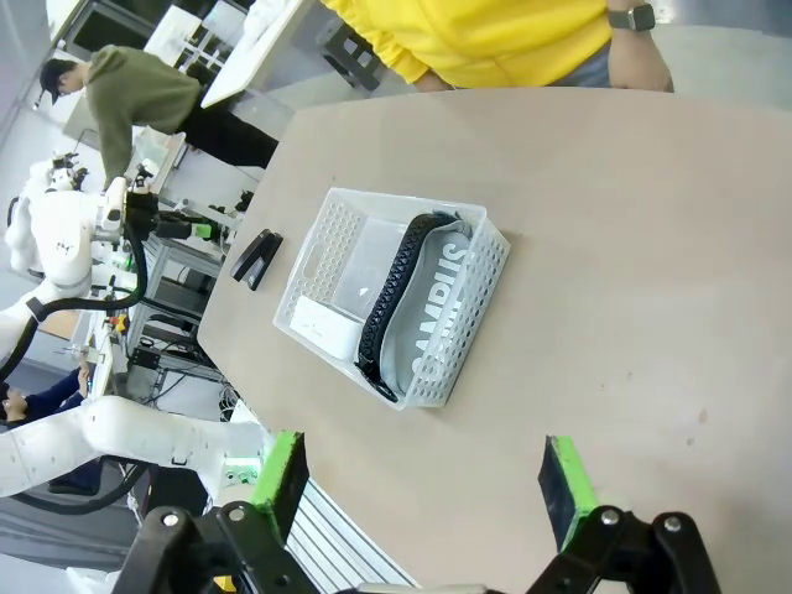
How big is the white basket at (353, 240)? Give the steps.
Real span ≈ 21.5 cm
Edges: (351, 379), (426, 199)
Span in the image = sqrt((426 - 351)^2 + (379 - 199)^2) = 195 px
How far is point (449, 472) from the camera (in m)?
0.45
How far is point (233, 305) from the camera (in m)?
0.89
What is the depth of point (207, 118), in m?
1.98
